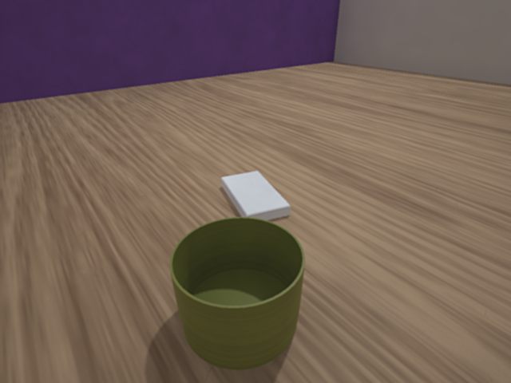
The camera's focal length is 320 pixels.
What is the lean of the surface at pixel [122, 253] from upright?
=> 90 degrees.
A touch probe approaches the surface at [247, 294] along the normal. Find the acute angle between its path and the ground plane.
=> 90 degrees.
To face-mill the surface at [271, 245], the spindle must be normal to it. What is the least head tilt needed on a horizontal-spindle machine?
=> 1 degree.
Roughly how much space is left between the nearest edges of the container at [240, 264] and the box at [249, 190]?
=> 5.2 cm.
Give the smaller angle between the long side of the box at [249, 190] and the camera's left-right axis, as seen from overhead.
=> 68 degrees.
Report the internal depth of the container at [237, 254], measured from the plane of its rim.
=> 3.7 cm.
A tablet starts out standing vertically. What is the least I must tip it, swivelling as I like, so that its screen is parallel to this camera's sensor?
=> 29 degrees.
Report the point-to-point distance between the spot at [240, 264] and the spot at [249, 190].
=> 9.1 cm.
